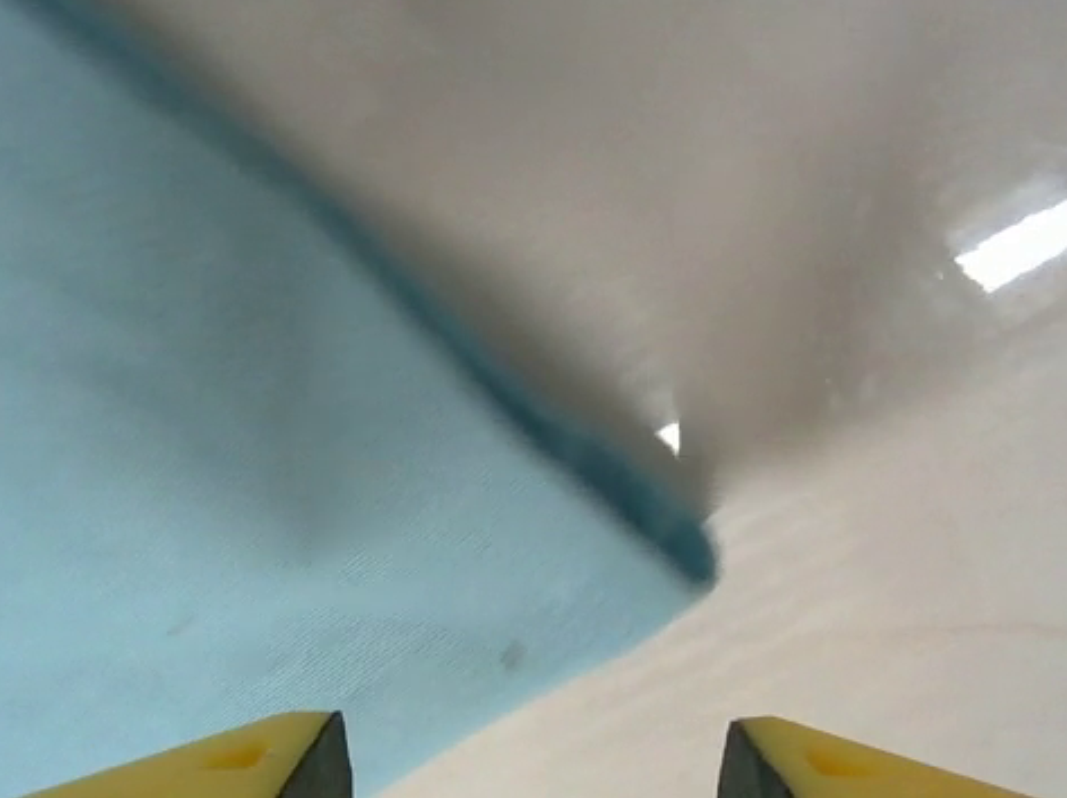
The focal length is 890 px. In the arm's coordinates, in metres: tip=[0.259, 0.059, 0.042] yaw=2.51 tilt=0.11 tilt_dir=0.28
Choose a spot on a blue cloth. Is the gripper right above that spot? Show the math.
Blue cloth: pixel (163, 474)
Going straight down, the gripper lands at: (551, 565)
Error right in the image ≈ -0.052 m
Error up in the image ≈ 0.013 m
Image right, in the arm's axes = (cos(yaw), sin(yaw)) = (cos(2.51), sin(2.51)) = (-0.807, 0.590)
Image up, in the arm's axes = (-sin(yaw), cos(yaw)) = (-0.590, -0.807)
Move = error right × image right + error up × image up = -0.052 × (-0.807, 0.590) + 0.013 × (-0.590, -0.807) = (0.034, -0.041) m
Goal = tip + move = (0.259, 0.059) + (0.034, -0.041) = (0.293, 0.018) m
Length of the move = √(0.034² + (-0.041)²) = 0.053 m
Lined up (within 0.02 m)? 0.053 ≥ 0.02, so no
